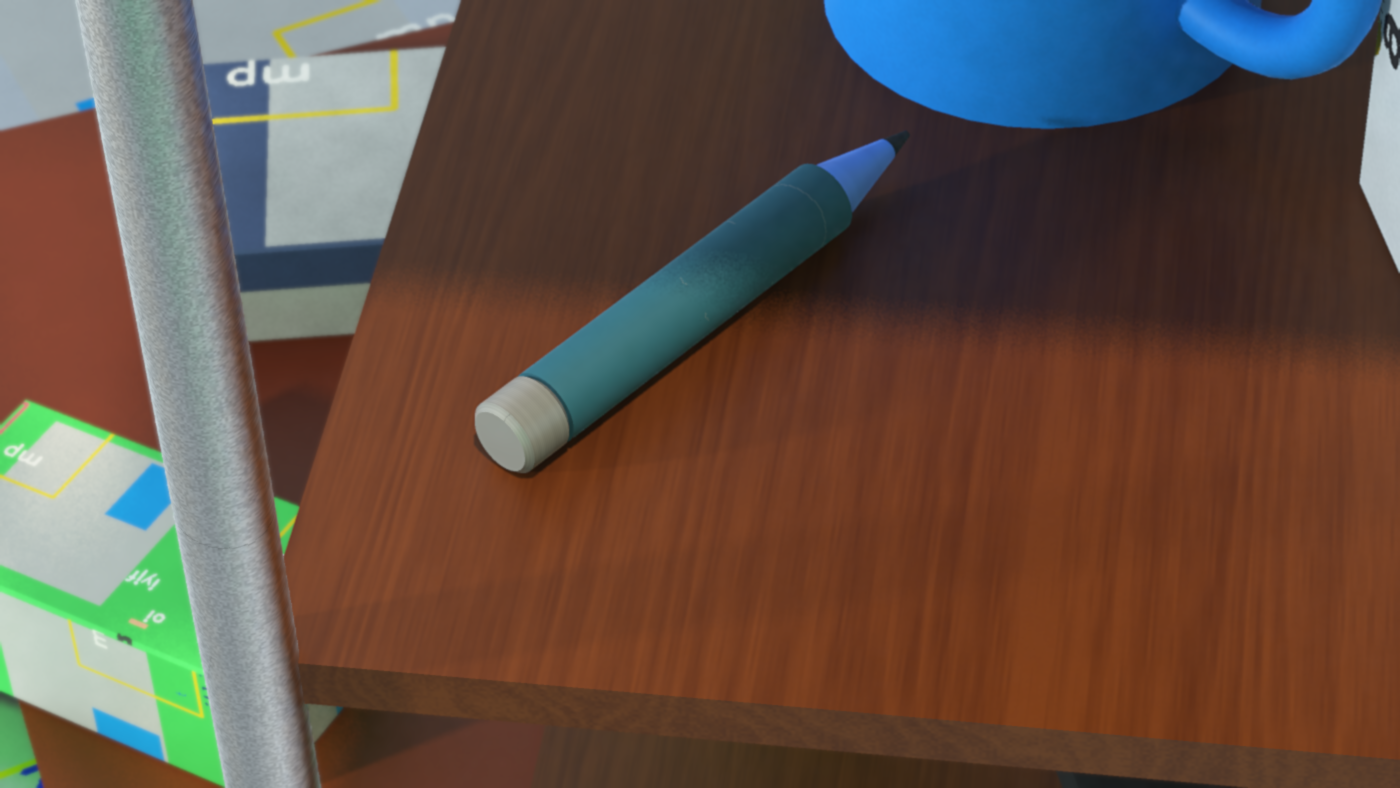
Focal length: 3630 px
The spot at pixel (470, 305) appears at a camera distance of 56.8 cm.
The marker at (676, 307) has a depth from the camera of 55.0 cm.
The z-distance from the camera to the spot at pixel (283, 249) is 85.5 cm.
In camera coordinates, the spot at pixel (131, 496) has a depth of 78.5 cm.
